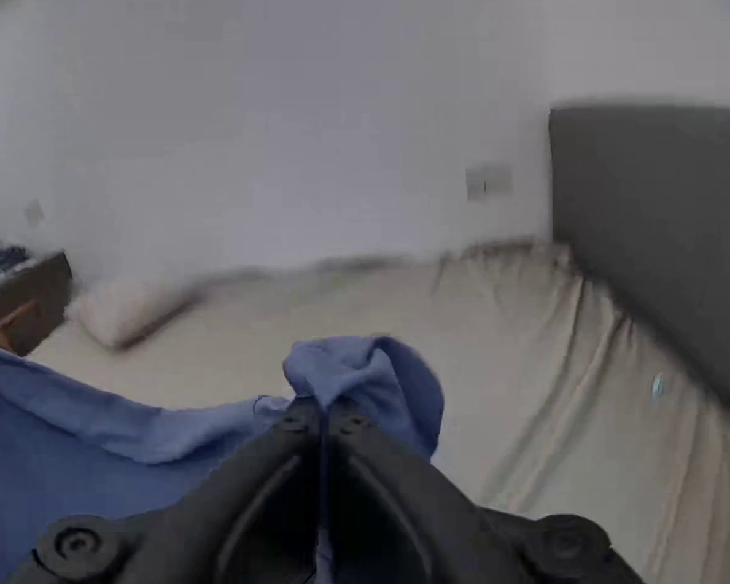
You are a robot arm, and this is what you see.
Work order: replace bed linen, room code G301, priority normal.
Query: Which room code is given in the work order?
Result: G301
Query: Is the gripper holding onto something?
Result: Yes, its jaws are pinching a piece of cloth.
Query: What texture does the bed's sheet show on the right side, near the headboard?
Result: It has long creases and folds running through it.
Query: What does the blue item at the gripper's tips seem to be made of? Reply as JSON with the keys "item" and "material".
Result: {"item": "blue item at the gripper's tips", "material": "fabric"}
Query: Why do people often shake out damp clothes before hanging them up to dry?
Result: Shaking them out helps remove wrinkles so they dry smoother.
Query: What's the z-distance of pixel (442, 535) from the camera? Roughly is fine.
Result: 5cm.
